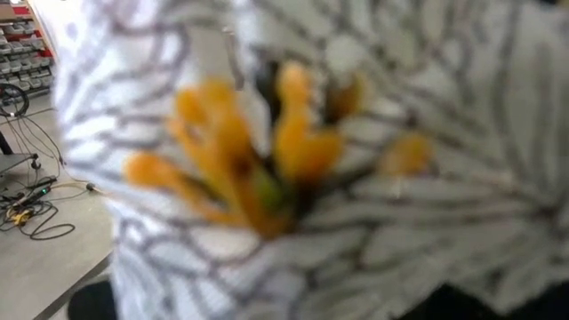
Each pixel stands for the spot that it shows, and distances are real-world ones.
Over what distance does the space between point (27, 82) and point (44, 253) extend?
13.581 feet

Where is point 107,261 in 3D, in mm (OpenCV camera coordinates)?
(-1003, 553, 1590)

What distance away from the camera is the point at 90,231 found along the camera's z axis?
1814 millimetres

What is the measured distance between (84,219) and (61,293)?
0.62 m

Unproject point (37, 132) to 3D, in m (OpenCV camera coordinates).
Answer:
(-2.750, -0.338, 3.142)

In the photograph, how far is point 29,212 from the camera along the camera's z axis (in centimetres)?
200.6

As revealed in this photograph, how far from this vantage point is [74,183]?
2.33m

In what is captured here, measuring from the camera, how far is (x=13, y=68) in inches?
169.19

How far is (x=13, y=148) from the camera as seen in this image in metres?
2.78

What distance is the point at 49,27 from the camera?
4466mm

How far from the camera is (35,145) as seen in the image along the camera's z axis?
112.18 inches

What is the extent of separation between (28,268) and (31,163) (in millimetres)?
1479

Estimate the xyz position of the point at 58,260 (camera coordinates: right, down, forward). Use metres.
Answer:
(-1.298, 0.553, 1.616)

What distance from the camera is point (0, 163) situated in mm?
2473

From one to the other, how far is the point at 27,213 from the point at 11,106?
1.35 metres

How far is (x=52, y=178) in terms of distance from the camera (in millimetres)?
2396
